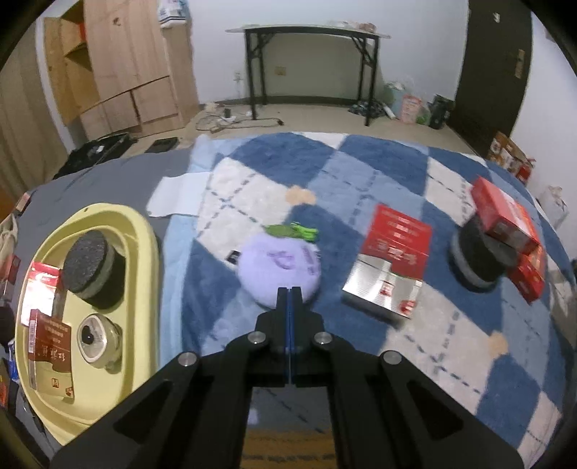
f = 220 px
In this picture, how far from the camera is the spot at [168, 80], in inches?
I'd estimate 44.6 in.
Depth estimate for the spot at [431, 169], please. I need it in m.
0.254 m, roughly.
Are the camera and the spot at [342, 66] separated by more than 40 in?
yes
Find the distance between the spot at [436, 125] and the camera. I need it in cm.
It's roughly 148.1 cm from the lens.
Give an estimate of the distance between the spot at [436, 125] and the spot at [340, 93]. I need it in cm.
92.9 cm or so.
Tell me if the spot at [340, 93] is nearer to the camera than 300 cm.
yes
